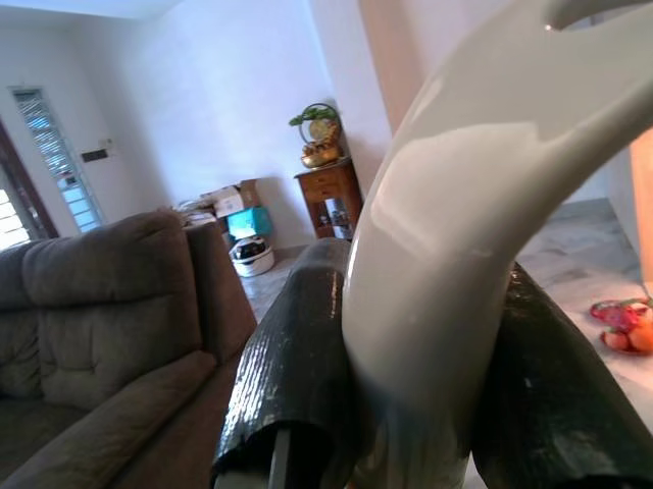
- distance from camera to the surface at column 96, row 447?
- 85.6cm.
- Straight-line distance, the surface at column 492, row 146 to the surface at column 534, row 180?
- 0.8cm.
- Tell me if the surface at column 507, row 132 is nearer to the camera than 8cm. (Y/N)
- Y.
